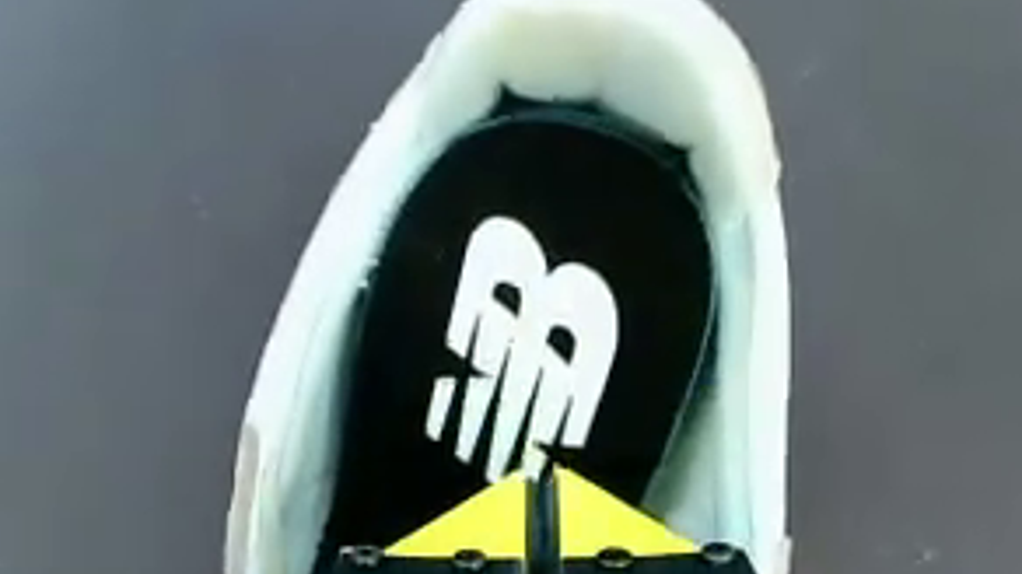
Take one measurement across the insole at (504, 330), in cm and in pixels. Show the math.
Physical size ≈ 5.7 cm
Opposite edges: (363, 312), (703, 357)
Size in pixels = √((703 − 363)² + (357 − 312)²) = 343 px
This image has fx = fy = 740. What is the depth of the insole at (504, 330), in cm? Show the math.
Depth = focal length × physical size / size in pixels = 740 × 5.7 / 343 = 12.3 cm
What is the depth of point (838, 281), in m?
0.210
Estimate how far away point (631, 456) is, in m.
0.122
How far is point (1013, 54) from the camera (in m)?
0.245
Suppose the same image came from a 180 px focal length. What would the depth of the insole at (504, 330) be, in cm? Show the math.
Depth = focal length × physical size / size in pixels = 180 × 5.7 / 343 = 3.0 cm
